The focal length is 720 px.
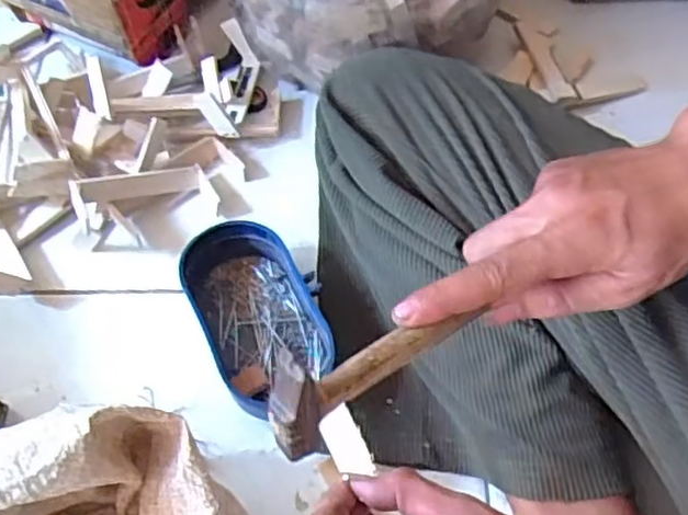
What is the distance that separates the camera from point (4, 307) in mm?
572

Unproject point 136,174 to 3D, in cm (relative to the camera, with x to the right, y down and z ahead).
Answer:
(-17.3, -6.9, 60.0)

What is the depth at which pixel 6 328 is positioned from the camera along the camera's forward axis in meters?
0.565

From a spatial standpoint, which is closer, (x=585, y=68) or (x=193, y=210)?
(x=193, y=210)

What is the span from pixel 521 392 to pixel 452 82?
21.7 cm

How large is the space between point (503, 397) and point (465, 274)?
6.19 inches

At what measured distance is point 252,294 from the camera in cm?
56.6

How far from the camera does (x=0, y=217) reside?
1.997 ft

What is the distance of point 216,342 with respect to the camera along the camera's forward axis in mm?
536

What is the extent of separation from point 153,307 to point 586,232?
35.7cm

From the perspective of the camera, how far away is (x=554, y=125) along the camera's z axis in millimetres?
502

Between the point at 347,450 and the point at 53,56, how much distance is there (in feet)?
1.548

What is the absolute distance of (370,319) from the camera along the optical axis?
0.573 metres

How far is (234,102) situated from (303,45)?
86 mm

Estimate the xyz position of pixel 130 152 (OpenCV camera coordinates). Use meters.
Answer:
(-0.188, -0.092, 0.632)

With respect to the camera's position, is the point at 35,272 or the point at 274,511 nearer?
the point at 274,511

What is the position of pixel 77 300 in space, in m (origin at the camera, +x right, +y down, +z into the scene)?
(-0.211, 0.034, 0.571)

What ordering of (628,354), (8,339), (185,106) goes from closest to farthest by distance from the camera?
(628,354) → (8,339) → (185,106)

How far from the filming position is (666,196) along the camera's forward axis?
34.0 cm

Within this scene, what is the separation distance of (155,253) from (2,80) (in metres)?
0.198

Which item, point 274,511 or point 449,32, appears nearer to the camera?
point 274,511

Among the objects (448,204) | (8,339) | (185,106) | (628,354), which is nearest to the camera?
(628,354)

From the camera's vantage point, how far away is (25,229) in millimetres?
591
